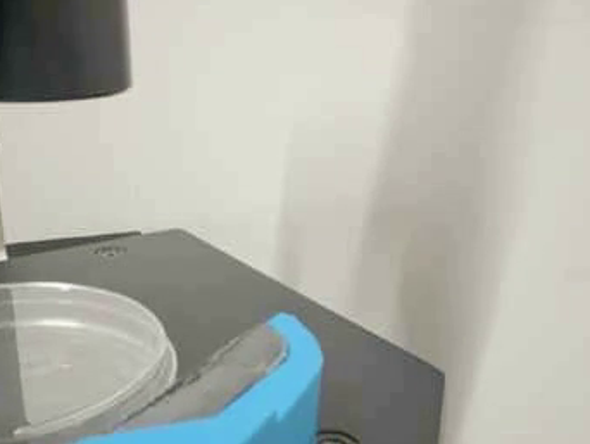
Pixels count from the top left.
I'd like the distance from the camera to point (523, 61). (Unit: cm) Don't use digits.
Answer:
thirty-six centimetres
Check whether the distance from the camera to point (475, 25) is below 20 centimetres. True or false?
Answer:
false
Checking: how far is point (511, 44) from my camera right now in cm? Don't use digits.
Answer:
thirty-six centimetres
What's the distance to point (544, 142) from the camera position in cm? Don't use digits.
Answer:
thirty-six centimetres
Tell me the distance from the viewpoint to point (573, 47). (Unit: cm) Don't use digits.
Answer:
thirty-four centimetres
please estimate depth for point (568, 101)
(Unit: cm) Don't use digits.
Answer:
thirty-four centimetres
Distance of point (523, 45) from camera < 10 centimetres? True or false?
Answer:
false
